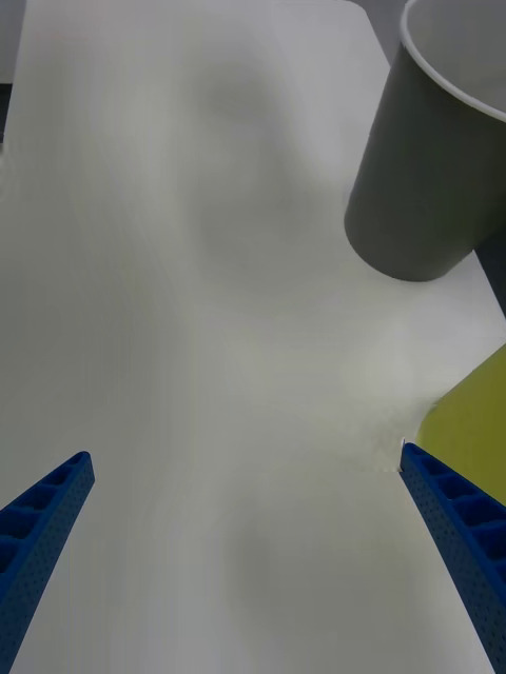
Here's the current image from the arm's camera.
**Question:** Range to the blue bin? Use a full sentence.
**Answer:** I can't spot any blue bin.

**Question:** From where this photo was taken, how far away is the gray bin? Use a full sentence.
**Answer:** By my estimate, the gray bin is 36.7 cm from the camera.

